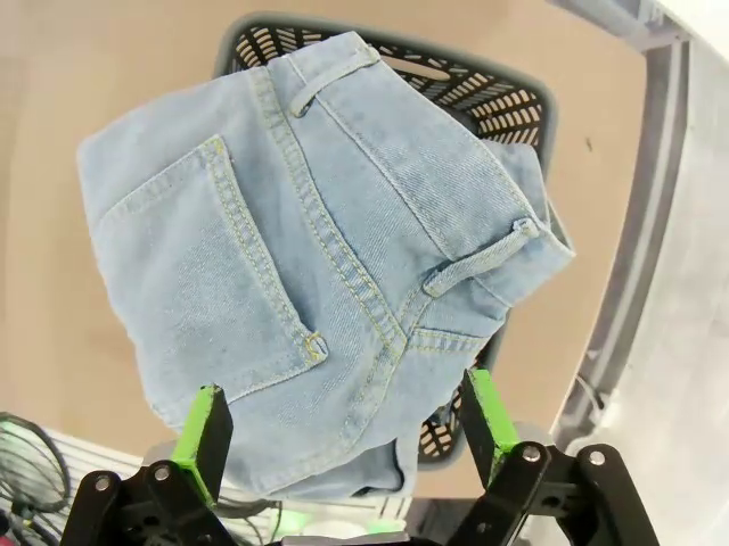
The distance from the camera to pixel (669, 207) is 129.5 centimetres.
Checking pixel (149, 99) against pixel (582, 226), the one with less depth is pixel (149, 99).
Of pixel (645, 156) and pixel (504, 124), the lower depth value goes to pixel (504, 124).
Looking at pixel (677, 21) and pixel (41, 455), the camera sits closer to pixel (677, 21).
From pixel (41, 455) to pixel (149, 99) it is 69.6 centimetres.
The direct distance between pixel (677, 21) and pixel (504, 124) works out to 38.2 centimetres.
